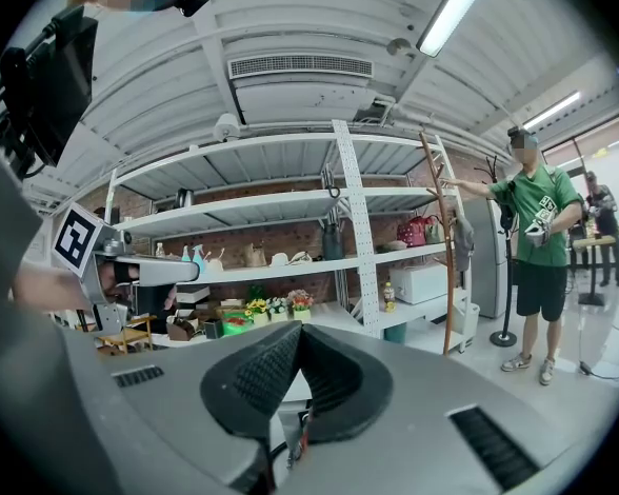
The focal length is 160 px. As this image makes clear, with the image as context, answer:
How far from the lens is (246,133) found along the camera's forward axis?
56.97 inches

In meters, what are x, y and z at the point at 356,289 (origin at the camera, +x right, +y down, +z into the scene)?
(0.474, 0.421, 1.548)

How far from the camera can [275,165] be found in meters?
1.250

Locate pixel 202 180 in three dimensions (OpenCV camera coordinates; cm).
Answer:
(-98.6, -61.9, 123.9)

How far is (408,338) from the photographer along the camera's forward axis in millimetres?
1238

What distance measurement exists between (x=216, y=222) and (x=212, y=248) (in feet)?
1.310

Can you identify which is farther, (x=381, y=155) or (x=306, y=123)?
(x=306, y=123)

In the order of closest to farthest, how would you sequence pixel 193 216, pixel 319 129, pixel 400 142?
pixel 193 216
pixel 400 142
pixel 319 129

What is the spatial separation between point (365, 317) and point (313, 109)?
1.924 m

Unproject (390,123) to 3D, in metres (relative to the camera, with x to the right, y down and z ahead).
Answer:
(0.973, -1.483, 1.508)

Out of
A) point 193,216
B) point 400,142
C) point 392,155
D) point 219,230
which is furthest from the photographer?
point 219,230

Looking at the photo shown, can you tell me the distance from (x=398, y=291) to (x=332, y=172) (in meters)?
1.265

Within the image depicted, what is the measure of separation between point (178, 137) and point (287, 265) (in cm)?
204.6

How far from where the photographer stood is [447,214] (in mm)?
1737

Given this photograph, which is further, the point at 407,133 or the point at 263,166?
the point at 407,133

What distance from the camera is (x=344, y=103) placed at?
1.271 meters

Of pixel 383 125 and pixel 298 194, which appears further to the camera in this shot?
pixel 383 125

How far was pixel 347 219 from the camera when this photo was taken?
1544mm

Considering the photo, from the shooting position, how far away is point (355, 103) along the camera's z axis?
1.270 m

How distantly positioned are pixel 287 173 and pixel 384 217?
1.110 meters

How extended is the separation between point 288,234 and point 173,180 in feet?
3.901

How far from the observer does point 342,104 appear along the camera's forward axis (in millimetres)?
1288

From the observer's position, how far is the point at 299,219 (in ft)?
4.849
